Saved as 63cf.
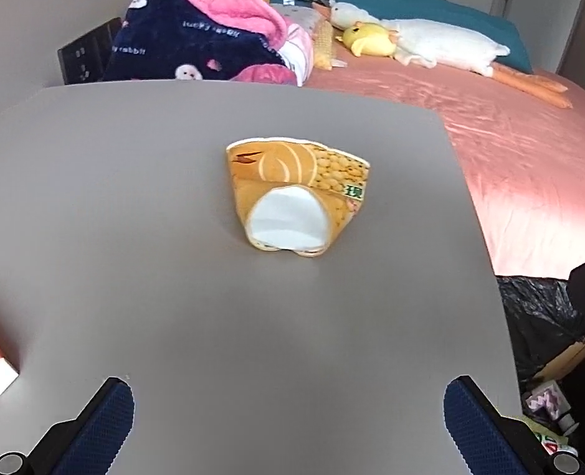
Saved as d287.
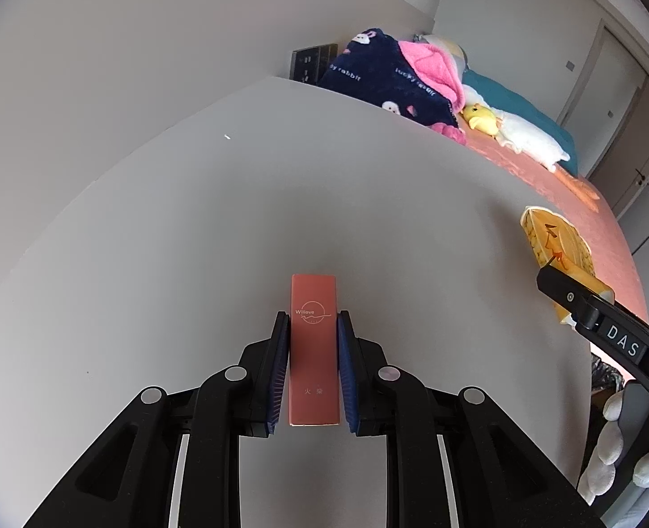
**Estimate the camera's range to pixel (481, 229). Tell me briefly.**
218 mm, roughly.

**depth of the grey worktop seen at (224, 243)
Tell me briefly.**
The depth is 165 mm.

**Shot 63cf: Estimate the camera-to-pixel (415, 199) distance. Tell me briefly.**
Roughly 271 mm.

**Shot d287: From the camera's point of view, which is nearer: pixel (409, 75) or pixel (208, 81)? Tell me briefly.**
Looks like pixel (208, 81).

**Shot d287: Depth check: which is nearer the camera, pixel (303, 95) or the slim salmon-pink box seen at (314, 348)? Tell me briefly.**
Should be the slim salmon-pink box seen at (314, 348).

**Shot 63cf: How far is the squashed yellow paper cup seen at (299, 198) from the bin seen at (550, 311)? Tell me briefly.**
Approximately 332 mm.

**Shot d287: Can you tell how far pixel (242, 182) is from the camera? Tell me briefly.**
199 mm, roughly.

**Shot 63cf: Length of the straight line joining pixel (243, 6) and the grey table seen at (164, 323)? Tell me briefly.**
About 491 mm, straight-line.

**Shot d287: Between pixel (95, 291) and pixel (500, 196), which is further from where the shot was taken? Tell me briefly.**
Pixel (500, 196) is further away.

